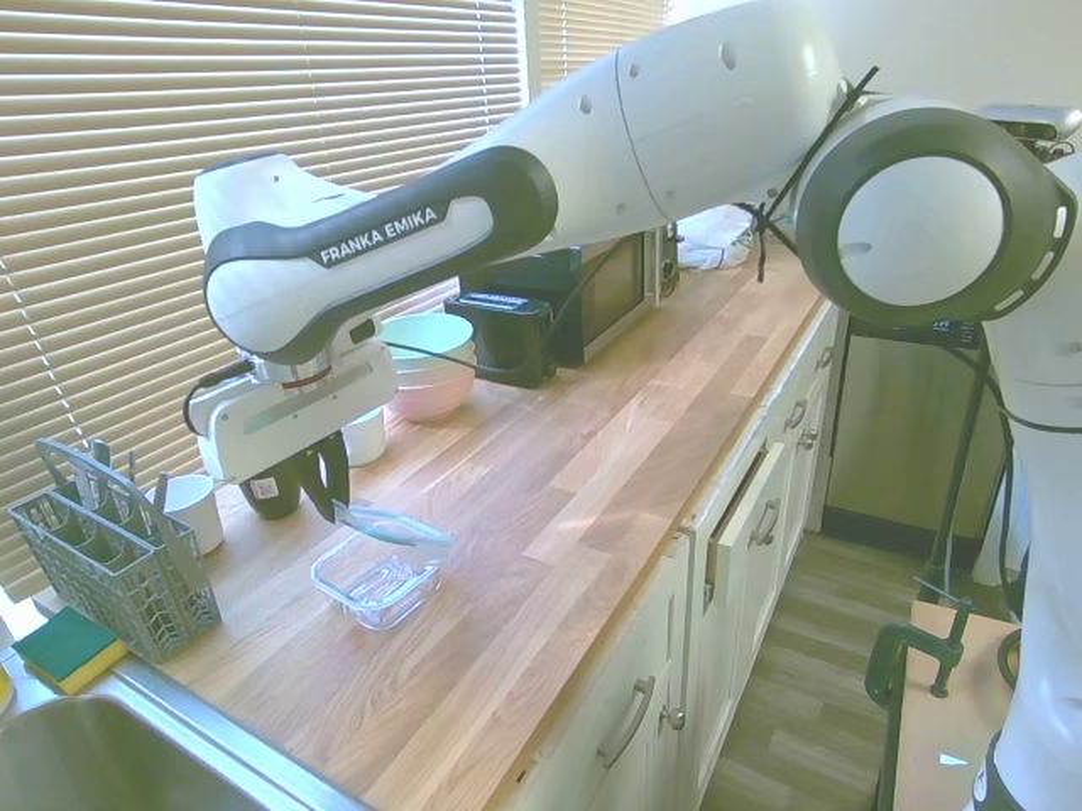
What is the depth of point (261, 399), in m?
0.579
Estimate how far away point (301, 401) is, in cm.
61.5
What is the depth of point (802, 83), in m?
0.346
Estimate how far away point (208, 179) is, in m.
0.503
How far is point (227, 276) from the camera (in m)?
0.426
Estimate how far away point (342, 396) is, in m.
0.646
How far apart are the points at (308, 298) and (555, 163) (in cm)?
17.7
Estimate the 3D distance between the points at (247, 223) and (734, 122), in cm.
36.7
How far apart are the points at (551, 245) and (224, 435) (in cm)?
33.5
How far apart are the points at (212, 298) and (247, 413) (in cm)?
16.3
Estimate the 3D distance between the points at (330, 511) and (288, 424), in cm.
11.6
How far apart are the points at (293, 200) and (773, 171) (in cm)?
35.1
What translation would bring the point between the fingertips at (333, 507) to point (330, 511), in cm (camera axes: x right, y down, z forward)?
0.1, 0.1, -1.6
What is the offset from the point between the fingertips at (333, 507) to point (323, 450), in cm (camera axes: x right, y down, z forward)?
0.1, -6.2, -3.6
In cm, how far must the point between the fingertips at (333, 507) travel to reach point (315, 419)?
11.4
